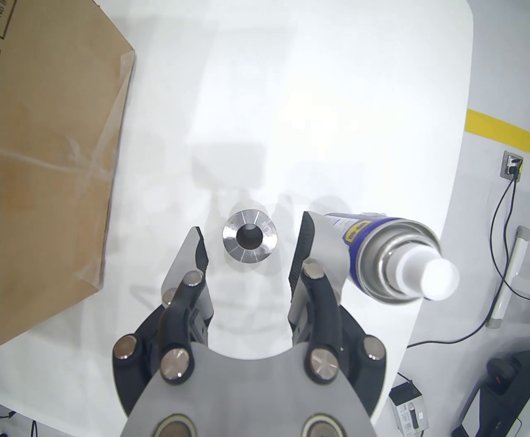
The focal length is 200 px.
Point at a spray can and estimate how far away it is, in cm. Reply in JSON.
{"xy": [396, 261], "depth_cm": 8.5}
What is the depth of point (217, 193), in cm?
18.8
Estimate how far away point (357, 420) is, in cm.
4.7
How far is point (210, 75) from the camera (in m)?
0.174
